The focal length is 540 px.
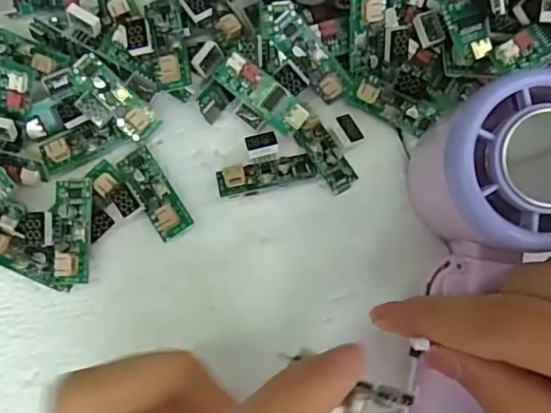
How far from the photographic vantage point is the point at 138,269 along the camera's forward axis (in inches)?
8.38

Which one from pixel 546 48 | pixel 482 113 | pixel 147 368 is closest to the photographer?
pixel 147 368

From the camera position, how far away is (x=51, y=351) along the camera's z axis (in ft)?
0.666

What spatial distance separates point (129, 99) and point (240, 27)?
54 millimetres

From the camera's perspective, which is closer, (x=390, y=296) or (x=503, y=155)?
(x=503, y=155)

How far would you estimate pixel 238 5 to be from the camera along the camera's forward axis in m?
0.234

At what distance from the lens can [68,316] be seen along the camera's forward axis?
0.674 feet

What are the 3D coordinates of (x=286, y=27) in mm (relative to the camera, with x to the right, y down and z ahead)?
(4, -69, 212)

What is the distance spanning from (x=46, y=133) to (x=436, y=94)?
159 millimetres

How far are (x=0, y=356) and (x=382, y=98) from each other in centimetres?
18.0

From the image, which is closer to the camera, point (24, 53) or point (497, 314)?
point (497, 314)

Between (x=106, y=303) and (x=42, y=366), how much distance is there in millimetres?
33

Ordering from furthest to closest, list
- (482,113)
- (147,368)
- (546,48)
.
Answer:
(546,48), (482,113), (147,368)

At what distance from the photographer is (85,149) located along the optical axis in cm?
21.8

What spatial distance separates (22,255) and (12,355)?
0.038 metres

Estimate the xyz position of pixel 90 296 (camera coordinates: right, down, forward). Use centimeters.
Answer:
(-7.1, 3.5, 20.8)

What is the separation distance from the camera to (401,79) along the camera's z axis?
0.212 metres

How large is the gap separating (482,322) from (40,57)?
192 mm

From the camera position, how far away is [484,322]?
0.520 ft

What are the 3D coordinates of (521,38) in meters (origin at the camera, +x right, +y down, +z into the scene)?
(0.092, -0.062, 0.206)

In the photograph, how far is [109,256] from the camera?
21.3cm

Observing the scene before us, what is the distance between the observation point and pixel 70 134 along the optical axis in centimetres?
21.7
